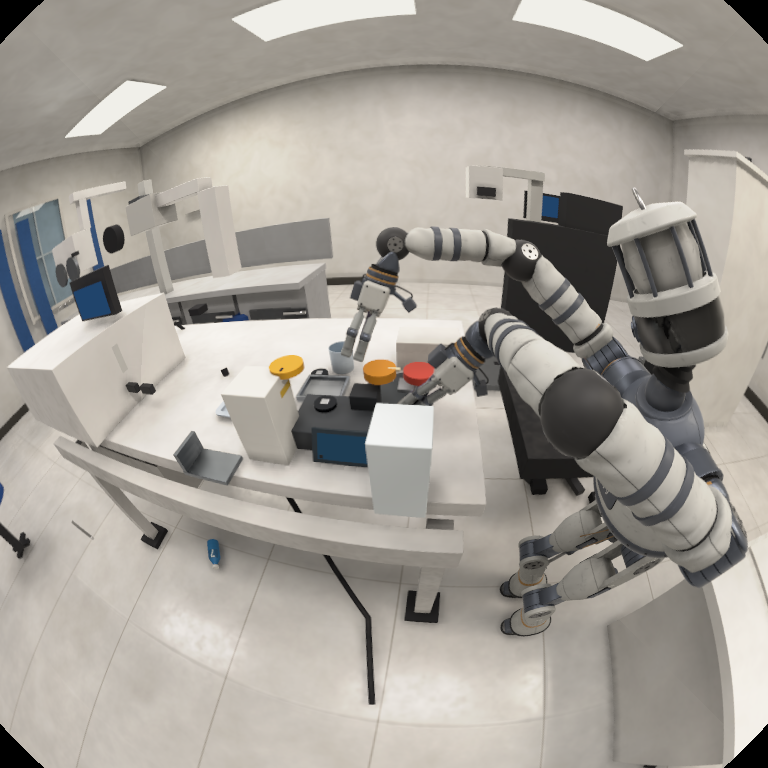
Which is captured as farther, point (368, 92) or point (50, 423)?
point (368, 92)

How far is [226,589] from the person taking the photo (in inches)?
40.65

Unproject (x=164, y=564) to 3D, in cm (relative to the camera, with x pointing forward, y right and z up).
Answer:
(108.0, -109.4, -90.0)

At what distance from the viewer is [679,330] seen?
0.801 feet

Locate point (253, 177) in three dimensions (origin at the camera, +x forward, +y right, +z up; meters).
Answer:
(3.724, -2.009, 3.179)

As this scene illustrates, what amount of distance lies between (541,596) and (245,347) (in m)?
1.281

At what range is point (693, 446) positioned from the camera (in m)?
0.269

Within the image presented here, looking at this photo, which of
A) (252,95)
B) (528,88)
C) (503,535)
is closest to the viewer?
(503,535)

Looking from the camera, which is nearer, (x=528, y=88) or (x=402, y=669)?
(x=402, y=669)

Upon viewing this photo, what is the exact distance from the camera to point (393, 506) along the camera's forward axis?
487 millimetres

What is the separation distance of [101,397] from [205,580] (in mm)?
950

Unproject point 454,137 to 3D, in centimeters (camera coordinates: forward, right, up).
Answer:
(312.0, 93.7, 327.7)

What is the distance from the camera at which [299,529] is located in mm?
540

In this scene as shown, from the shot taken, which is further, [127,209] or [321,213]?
[321,213]

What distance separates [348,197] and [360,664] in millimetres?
4778

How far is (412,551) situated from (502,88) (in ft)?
16.218

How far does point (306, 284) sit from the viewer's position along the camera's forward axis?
83.93 inches

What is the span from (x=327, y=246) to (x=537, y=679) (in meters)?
3.191

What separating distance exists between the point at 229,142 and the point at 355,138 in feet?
6.812

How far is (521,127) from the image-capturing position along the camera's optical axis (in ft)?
9.322

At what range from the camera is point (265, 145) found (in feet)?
11.194

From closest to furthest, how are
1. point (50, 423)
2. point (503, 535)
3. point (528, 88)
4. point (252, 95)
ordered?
point (50, 423), point (503, 535), point (528, 88), point (252, 95)

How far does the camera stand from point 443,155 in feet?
10.824
